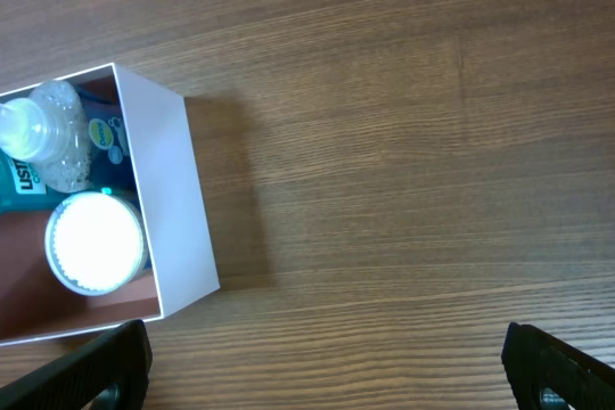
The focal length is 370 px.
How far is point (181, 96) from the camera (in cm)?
35.4
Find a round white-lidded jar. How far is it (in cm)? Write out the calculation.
Location: (97, 252)
Opposite edges: (85, 193), (105, 292)
Size in the image = sqrt((105 - 85)^2 + (292 - 193)^2) = 101 px
Physical size: about 7.9 cm
Distance from the camera = focal length * physical size / size in the image = 370 * 7.9 / 101 = 28.9 cm
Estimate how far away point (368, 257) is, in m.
0.335
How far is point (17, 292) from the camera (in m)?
0.348
